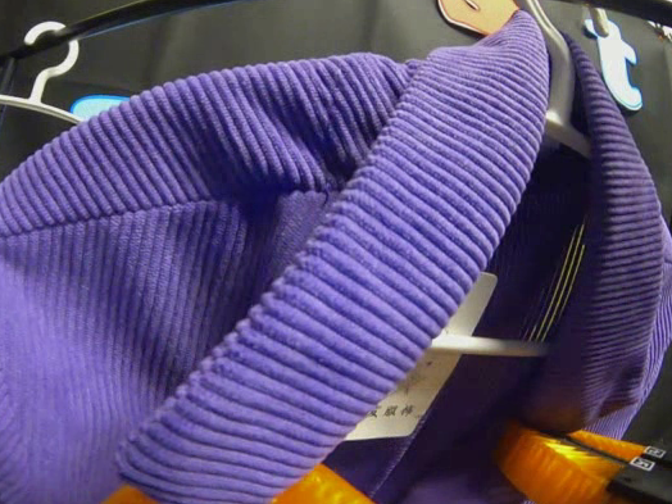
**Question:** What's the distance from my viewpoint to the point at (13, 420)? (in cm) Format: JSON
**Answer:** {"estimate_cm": 7.8}

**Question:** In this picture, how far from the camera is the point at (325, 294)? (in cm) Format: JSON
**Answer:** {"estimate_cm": 7.2}

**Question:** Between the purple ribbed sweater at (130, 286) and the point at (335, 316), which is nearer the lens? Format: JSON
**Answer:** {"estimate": "point at (335, 316)"}

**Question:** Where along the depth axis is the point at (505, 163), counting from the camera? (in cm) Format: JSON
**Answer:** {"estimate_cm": 8.4}

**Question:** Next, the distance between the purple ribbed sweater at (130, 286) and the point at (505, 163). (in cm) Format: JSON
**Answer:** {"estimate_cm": 9.5}

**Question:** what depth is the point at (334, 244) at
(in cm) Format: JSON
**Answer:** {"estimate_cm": 7.5}

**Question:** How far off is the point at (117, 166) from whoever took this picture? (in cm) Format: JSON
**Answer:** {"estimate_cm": 8.6}

